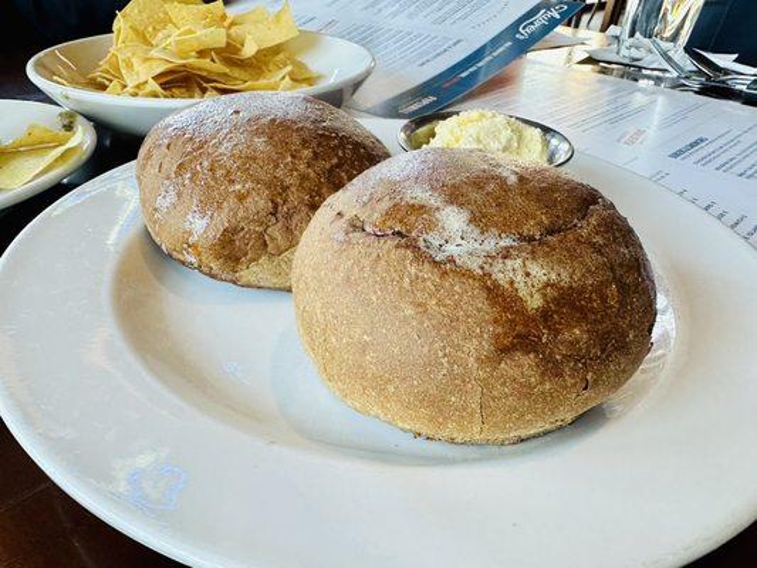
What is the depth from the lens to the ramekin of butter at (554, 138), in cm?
24.5
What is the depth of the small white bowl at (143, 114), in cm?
31.8
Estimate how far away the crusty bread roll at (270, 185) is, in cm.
19.4
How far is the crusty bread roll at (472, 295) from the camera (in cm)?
13.3
